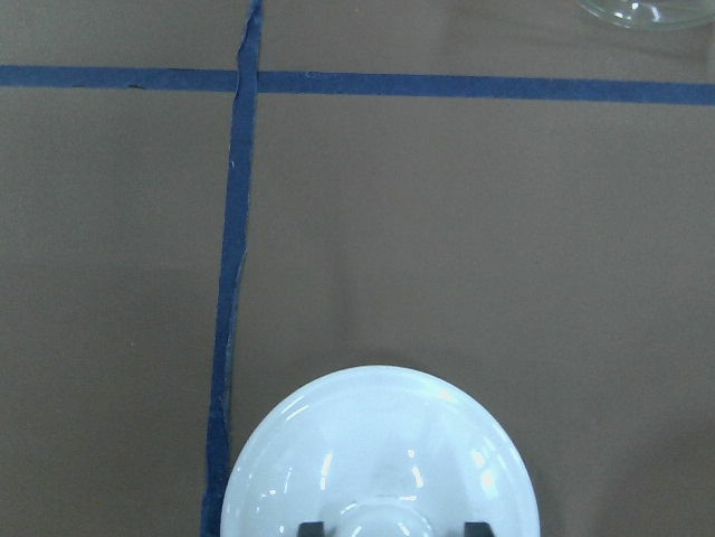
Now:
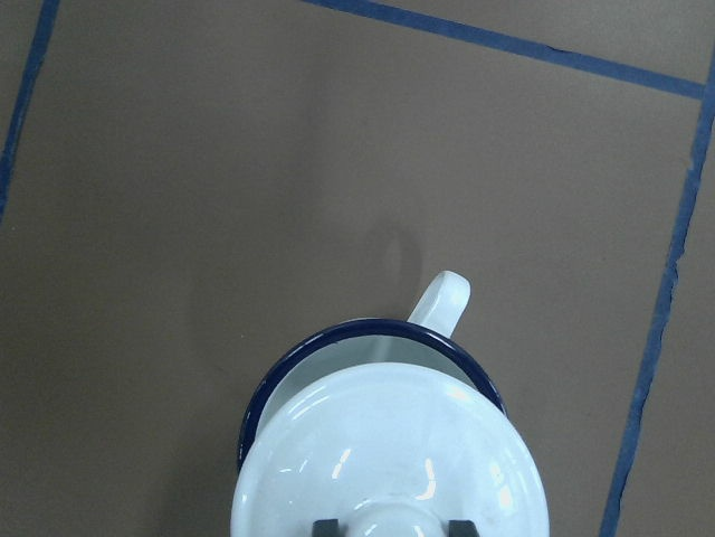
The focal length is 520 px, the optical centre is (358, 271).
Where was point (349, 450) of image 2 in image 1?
moved
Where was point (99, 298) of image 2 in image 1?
out of view
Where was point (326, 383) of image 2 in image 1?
moved
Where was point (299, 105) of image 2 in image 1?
[639, 245]
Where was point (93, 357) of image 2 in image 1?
out of view
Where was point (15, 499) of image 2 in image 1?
out of view
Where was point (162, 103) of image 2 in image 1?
[439, 284]
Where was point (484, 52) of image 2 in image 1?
out of view
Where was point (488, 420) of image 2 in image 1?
moved
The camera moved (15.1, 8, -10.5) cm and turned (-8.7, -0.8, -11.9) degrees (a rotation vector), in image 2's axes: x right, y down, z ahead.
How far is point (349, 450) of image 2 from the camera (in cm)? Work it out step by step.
Match in image 1: it moved, so can't triangulate
Depth ≈ 16.1 cm
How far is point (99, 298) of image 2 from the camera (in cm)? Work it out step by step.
Match in image 1: out of view, so can't triangulate
Depth ≈ 30.3 cm
